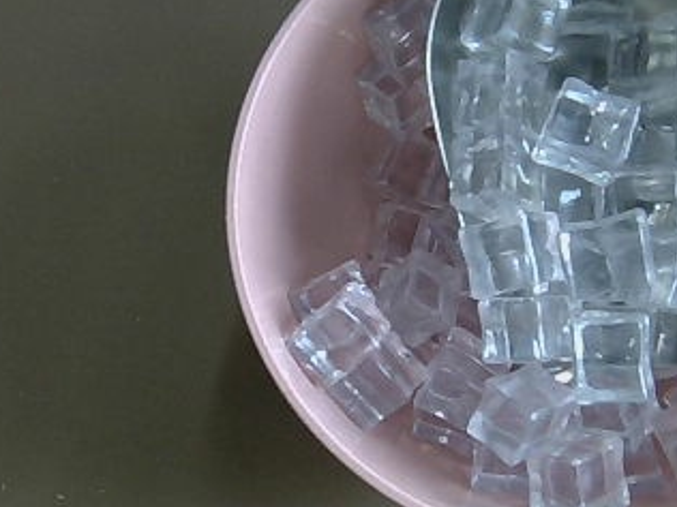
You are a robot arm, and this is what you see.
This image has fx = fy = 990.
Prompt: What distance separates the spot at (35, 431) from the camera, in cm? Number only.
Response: 37.7

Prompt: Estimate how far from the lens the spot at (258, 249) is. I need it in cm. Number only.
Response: 30.4

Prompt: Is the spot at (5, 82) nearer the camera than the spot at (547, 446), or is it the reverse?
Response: spot at (547, 446)

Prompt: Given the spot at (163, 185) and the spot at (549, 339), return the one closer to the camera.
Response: spot at (549, 339)

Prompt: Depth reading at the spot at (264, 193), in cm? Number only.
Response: 31.2

